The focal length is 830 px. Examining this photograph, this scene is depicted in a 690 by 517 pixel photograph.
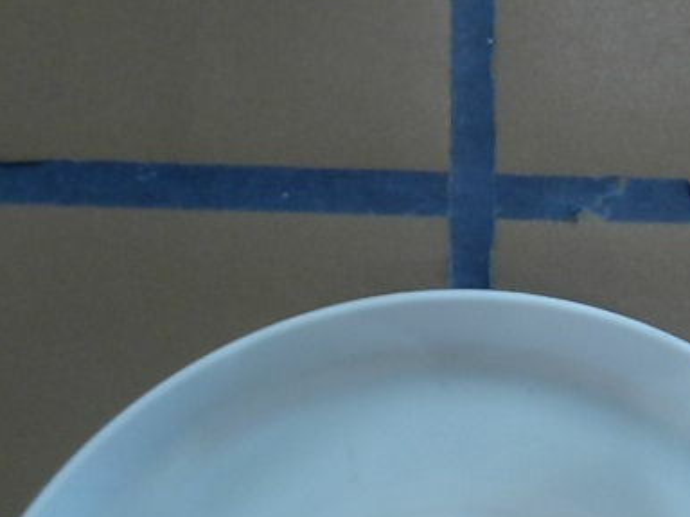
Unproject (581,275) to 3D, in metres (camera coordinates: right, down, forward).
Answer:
(0.050, 0.004, 0.173)

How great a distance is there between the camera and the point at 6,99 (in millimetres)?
183

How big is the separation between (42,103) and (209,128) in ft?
0.11

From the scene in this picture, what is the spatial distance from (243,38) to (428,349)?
7.8 cm

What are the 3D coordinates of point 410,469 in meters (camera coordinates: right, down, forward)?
(0.013, 0.042, 0.163)

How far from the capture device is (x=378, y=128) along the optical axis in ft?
0.59

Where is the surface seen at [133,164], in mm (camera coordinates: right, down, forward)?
(-44, -19, 181)

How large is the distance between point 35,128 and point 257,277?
0.06m

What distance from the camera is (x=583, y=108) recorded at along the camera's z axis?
17.9cm

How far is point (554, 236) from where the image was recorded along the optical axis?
0.572ft

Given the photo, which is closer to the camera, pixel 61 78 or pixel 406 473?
pixel 406 473

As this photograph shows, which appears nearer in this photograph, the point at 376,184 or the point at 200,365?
the point at 200,365

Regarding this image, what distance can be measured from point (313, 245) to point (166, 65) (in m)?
0.05

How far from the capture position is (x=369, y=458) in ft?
0.54

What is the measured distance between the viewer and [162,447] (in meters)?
0.16

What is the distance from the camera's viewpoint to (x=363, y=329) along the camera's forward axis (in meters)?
0.16

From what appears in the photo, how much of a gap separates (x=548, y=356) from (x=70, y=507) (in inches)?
3.67

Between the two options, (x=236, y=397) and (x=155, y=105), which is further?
(x=155, y=105)

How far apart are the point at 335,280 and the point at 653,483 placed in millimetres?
77

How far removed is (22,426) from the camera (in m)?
0.17

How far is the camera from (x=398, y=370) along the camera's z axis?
0.16m
